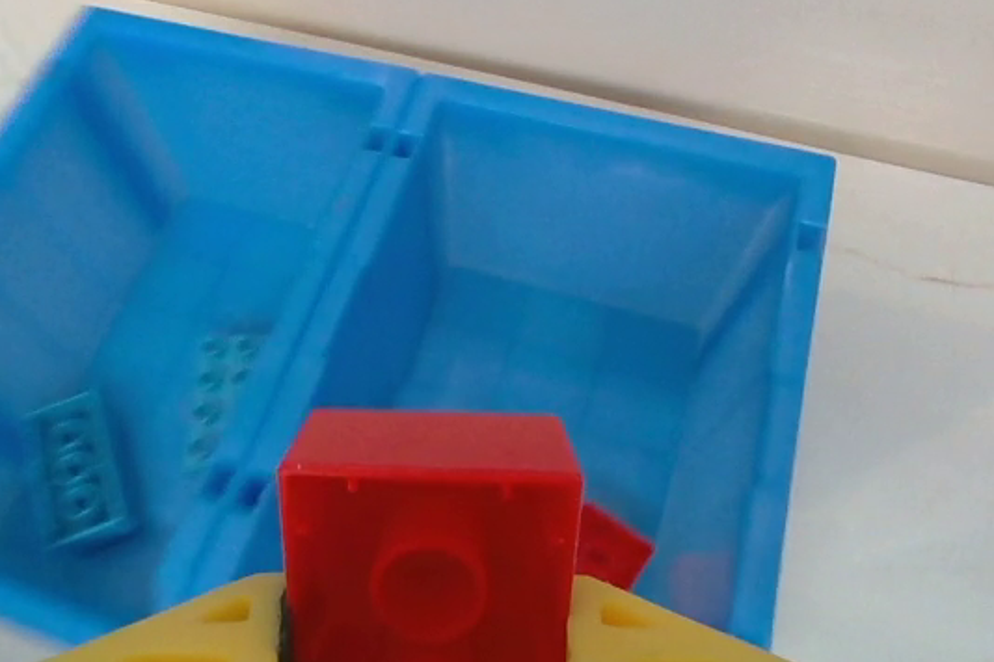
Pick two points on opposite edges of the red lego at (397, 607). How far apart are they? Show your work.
Actual size ≈ 2.8 cm
Edges: (289, 607), (568, 607)
Size in pixels = 568 - 289 = 279 px
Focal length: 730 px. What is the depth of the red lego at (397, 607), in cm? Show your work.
Distance from the camera = focal length · actual size / size in pixels = 730 · 2.8 / 279 = 7.3 cm
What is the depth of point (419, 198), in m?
0.279
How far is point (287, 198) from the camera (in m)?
0.361
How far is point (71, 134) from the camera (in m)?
0.306
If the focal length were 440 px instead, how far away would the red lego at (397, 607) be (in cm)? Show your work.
Distance from the camera = focal length · actual size / size in pixels = 440 · 2.8 / 279 = 4.4 cm
